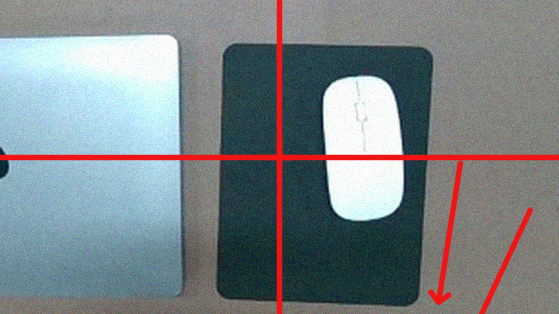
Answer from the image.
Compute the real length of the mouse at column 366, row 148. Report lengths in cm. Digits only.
11.2
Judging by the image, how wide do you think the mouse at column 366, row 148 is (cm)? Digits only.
5.9
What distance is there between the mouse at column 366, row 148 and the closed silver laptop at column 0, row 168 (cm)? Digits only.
28.9
